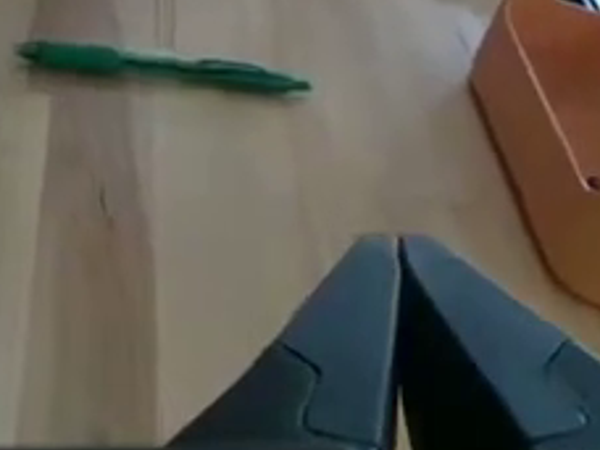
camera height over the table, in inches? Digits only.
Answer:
10.1
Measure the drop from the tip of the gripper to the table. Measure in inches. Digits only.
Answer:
7.2
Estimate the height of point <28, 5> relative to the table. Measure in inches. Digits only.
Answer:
0.0
